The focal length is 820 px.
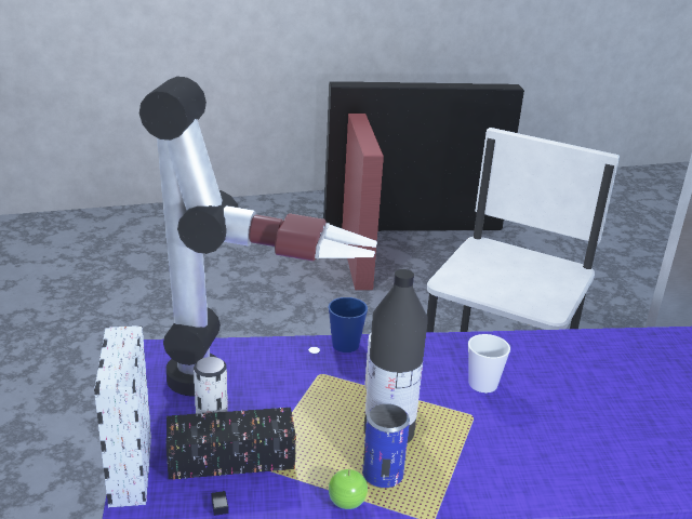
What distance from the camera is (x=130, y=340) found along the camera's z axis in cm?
123.8

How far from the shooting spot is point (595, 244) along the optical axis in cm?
263.2

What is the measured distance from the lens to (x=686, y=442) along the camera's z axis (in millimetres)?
1436

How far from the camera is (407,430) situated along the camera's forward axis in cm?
126.2

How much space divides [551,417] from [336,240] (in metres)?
0.52

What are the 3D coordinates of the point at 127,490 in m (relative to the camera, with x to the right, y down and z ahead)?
(-0.326, 0.343, 1.227)

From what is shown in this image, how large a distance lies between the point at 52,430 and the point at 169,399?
126.4 cm

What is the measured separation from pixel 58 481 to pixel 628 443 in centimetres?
164.3

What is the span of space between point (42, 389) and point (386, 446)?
1816 mm

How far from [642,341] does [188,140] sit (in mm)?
1029

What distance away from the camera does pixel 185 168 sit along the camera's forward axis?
50.12 inches

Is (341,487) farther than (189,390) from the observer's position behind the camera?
No

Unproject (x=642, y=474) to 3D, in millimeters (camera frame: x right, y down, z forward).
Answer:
(490, 354, 1361)

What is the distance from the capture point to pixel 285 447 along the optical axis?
4.271 feet

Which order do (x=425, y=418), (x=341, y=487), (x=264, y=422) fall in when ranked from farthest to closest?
(x=425, y=418)
(x=264, y=422)
(x=341, y=487)

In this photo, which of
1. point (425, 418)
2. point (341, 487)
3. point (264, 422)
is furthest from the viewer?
point (425, 418)

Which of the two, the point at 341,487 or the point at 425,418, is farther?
the point at 425,418

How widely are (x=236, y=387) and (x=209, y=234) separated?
0.35 meters

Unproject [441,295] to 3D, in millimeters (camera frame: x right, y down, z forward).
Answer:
(292, 111, 2517)

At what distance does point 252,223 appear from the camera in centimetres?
130.5

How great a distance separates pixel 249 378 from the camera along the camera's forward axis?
5.024 ft

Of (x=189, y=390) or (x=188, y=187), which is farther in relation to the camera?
(x=189, y=390)

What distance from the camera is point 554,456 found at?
4.550 feet
